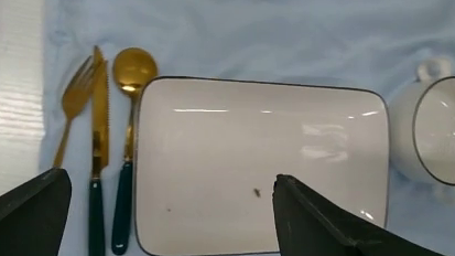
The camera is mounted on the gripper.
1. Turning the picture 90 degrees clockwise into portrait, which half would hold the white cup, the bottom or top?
bottom
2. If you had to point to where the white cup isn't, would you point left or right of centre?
left
